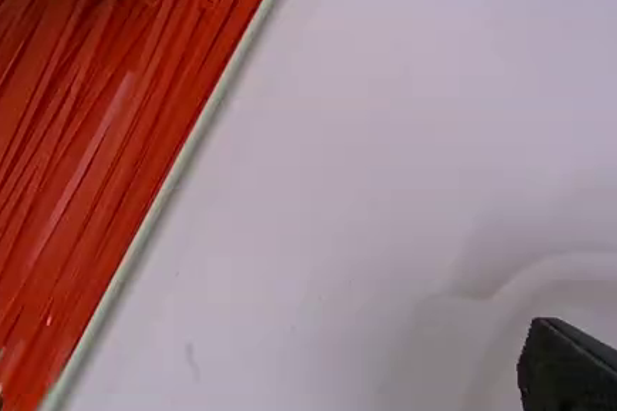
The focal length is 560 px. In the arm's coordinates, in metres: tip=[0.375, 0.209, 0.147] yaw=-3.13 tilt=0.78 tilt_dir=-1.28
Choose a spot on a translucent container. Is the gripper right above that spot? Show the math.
Translucent container: pixel (594, 279)
Spot straight below the gripper: (360, 330)
Error right in the picture ~ 0.092 m
Error up in the picture ~ 0.019 m
Picture right, in the arm's axes = (cos(yaw), sin(yaw)) = (cos(-3.13), sin(-3.13)) = (-1.000, -0.012)
Picture up, in the arm's axes = (-sin(yaw), cos(yaw)) = (0.012, -1.000)
Move = error right * picture right + error up * picture up = 0.092 * (-1.000, -0.012) + 0.019 * (0.012, -1.000) = (-0.092, -0.020) m
Target = tip + move = (0.375, 0.209) + (-0.092, -0.020) = (0.283, 0.189) m
Length of the move = sqrt((-0.092)**2 + (-0.020)**2) = 0.094 m
Lined up (within 0.02 m)? 0.094 >= 0.02, so no
